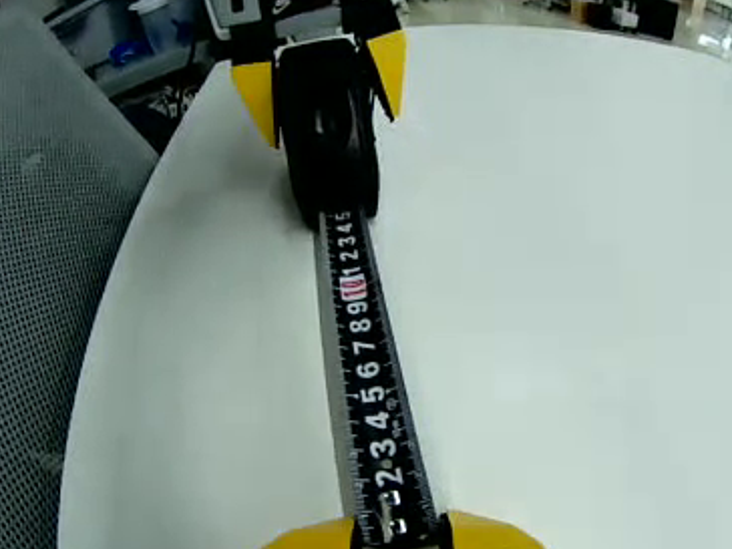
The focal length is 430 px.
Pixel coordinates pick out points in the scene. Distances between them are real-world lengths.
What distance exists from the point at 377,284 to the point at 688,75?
0.581 meters

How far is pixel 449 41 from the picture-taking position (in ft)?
1.523

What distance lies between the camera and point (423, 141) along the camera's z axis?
0.278 metres

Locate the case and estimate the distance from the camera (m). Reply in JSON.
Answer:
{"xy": [332, 149], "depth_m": 0.191}

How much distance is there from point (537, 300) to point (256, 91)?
17.0 cm

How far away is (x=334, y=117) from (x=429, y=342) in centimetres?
11.0

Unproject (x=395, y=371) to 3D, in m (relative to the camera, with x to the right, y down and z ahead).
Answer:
(0.010, 0.034, 0.146)

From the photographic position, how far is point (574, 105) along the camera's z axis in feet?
1.040

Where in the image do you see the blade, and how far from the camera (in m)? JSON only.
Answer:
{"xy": [362, 371], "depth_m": 0.147}

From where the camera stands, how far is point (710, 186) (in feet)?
0.759

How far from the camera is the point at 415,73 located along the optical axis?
38.1cm

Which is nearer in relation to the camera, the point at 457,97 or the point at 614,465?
the point at 614,465

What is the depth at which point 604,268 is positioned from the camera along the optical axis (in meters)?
0.184

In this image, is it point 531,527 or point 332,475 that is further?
point 332,475

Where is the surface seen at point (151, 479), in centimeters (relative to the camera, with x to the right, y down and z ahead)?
(-8.5, 7.6, 13.6)

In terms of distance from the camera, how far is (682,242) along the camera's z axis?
0.633 feet

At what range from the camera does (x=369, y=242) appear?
193 mm

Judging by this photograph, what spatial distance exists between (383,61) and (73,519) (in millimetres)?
256
